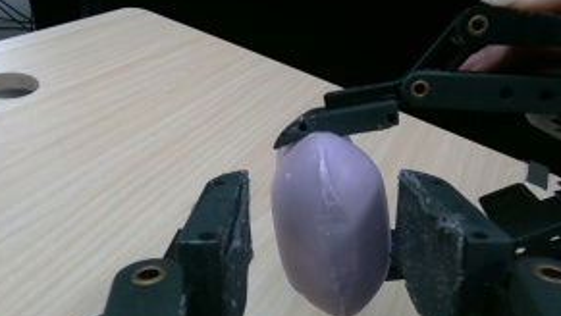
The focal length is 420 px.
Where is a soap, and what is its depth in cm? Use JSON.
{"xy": [328, 199], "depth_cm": 10.5}
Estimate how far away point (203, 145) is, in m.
0.37
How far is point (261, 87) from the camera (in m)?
0.47
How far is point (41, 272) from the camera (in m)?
0.24
